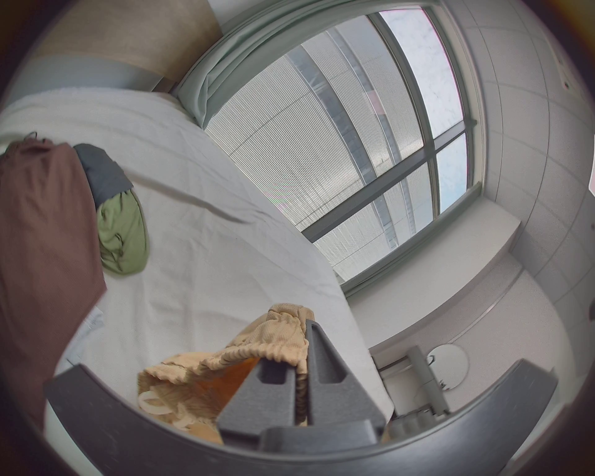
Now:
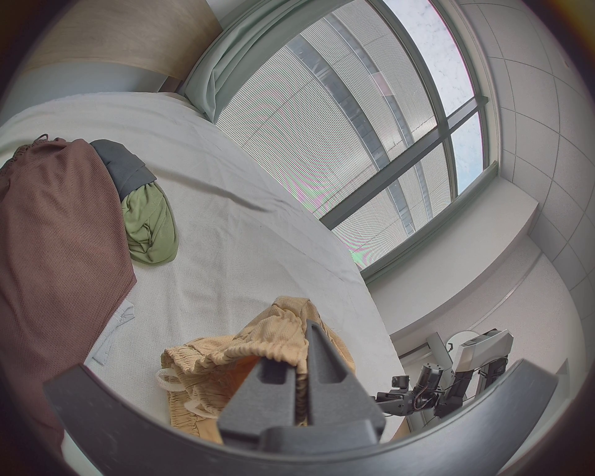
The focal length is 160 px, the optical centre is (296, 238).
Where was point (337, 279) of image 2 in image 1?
[314, 293]
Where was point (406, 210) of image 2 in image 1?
[390, 225]
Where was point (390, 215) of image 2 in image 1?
[374, 230]
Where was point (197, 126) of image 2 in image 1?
[185, 131]
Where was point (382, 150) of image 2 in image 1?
[370, 166]
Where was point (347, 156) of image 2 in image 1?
[335, 169]
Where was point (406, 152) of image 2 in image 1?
[393, 169]
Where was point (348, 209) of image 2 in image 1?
[331, 223]
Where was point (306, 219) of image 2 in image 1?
[287, 232]
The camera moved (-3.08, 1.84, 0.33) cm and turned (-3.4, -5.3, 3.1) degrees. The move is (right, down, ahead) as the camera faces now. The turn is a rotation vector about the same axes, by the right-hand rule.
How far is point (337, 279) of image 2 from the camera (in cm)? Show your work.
Match in image 1: (314, 293)
Lens distortion: small
With the camera's turn undone = (314, 293) rotated by (3.4, 5.3, -3.1) degrees = (331, 282)
Parallax in x = 331 - 337 = -6 px, too small to triangulate
Estimated depth ≈ 79.8 cm
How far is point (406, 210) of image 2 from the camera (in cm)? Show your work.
Match in image 1: (390, 225)
Lens distortion: too large to triangulate
Estimated depth ≈ 154.0 cm
